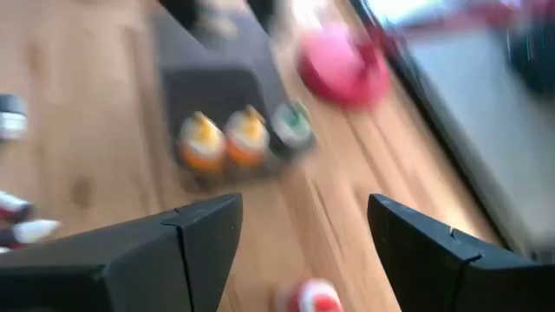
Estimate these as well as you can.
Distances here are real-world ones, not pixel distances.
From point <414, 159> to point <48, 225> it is 438 mm.
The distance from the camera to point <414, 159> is 414 mm.
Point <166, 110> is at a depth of 336 mm.
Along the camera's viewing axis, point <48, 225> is 244 mm out.
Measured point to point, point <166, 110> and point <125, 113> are 44 mm apart.
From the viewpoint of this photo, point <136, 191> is 286 mm away.
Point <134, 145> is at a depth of 307 mm.
